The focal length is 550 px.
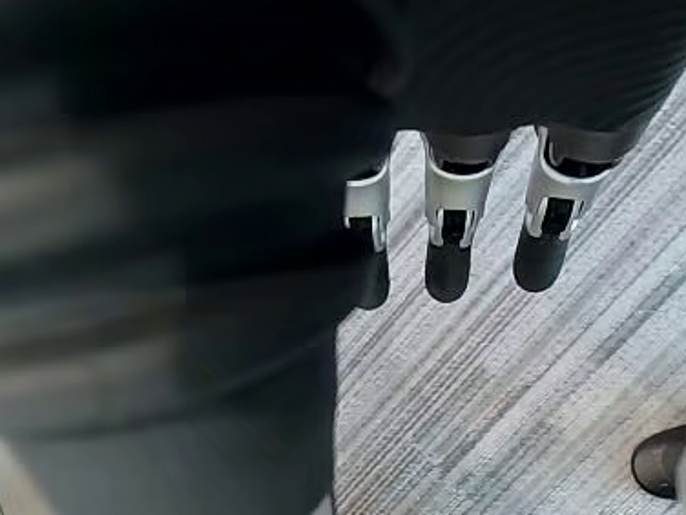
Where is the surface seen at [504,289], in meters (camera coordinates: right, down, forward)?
(0.173, 0.034, 0.582)

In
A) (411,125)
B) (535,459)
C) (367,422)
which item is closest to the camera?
(411,125)

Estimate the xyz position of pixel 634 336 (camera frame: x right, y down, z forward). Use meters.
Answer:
(0.284, 0.076, 0.511)

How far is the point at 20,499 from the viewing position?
54.4 centimetres

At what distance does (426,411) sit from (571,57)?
552mm

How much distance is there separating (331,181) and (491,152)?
0.094m

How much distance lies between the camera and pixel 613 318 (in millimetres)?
523

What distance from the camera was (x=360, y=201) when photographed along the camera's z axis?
12.8 centimetres

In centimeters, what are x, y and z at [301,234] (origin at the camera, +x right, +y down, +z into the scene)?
(-0.4, -0.2, 5.5)

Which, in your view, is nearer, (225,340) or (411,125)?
(225,340)

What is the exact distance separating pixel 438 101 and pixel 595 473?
527 millimetres

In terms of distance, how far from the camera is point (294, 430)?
0.064m

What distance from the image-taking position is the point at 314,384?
6.6cm

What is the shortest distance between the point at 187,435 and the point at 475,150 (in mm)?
100

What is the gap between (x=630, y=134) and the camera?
11.4cm

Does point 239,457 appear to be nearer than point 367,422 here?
Yes

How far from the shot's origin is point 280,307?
0.058m

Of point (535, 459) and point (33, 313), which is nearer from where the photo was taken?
point (33, 313)

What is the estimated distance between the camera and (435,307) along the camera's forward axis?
0.612m

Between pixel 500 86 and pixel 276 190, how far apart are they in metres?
0.039

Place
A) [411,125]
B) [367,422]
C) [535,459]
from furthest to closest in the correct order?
[367,422] > [535,459] > [411,125]

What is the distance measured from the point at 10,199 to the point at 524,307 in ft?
1.859

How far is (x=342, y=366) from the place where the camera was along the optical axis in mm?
647
